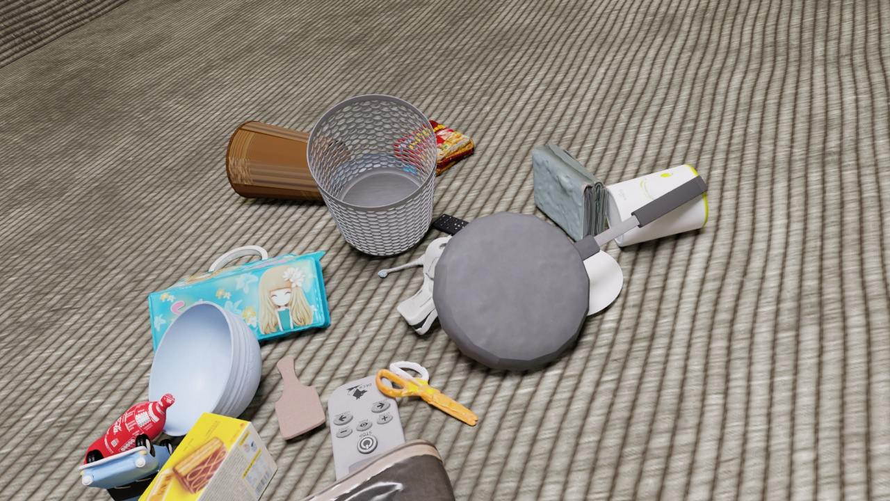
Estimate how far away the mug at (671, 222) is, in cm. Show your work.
Edges: (608, 223), (707, 197)
True span across the line of sight ≈ 12.9 cm
Span in pixels = √((707 - 608)² + (223 - 197)²) = 102 px
Focal length ≈ 640 px
Depth = focal length × true span / span in pixels = 640 × 12.9 / 102 = 80.9 cm
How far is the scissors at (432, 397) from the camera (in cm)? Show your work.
Edges: (375, 381), (478, 418)
True span across the line of sight ≈ 11.9 cm
Span in pixels = √((478 - 375)² + (418 - 381)²) = 109 px
Depth = focal length × true span / span in pixels = 640 × 11.9 / 109 = 69.9 cm
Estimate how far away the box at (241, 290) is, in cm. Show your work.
Edges: (149, 313), (325, 291)
True span across the line of sight ≈ 23.7 cm
Span in pixels = √((325 - 149)² + (313 - 291)²) = 177 px
Depth = focal length × true span / span in pixels = 640 × 23.7 / 177 = 85.7 cm
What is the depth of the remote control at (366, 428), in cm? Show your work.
Edges: (349, 382), (368, 463)
True span across the line of sight ≈ 8.7 cm
Span in pixels = √((368 - 349)² + (463 - 382)²) = 83 px
Depth = focal length × true span / span in pixels = 640 × 8.7 / 83 = 67.1 cm
